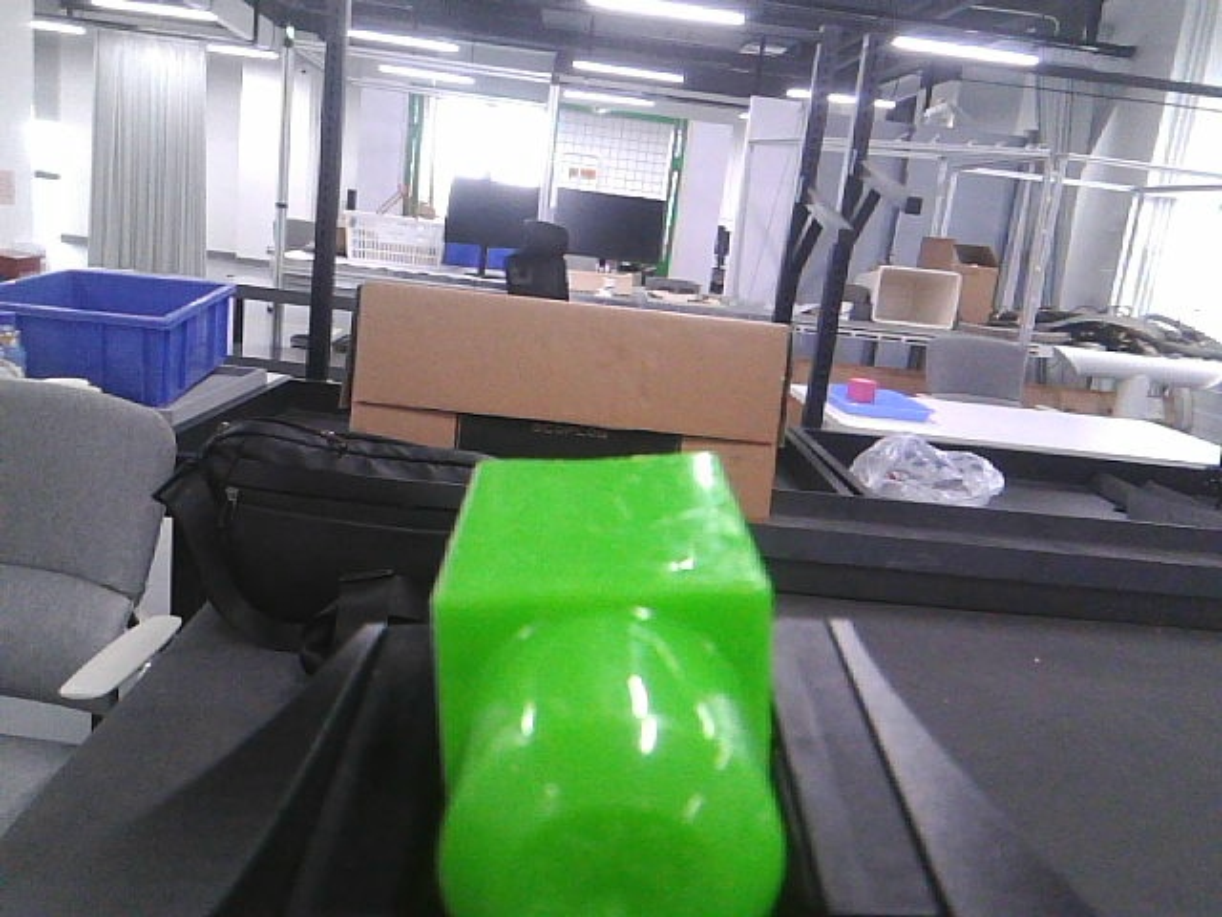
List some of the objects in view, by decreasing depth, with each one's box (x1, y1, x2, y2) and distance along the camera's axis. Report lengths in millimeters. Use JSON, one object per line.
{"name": "clear plastic bag", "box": [852, 434, 1004, 506], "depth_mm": 1714}
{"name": "blue plastic crate", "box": [0, 269, 235, 407], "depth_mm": 1447}
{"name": "gray chair", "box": [0, 378, 178, 833], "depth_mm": 1177}
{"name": "cardboard box", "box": [351, 283, 789, 520], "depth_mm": 962}
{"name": "black bag", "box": [157, 418, 483, 671], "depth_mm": 805}

